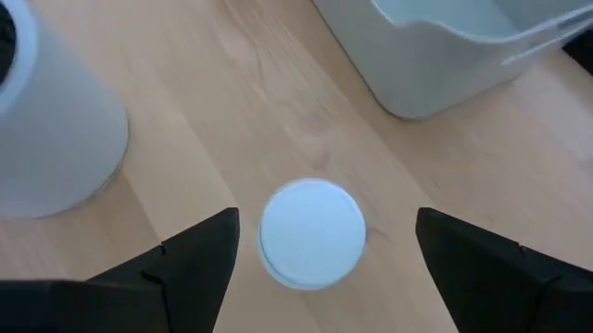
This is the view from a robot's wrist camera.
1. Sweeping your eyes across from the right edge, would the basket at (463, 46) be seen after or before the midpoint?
before
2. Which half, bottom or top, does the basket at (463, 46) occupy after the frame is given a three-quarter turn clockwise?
top
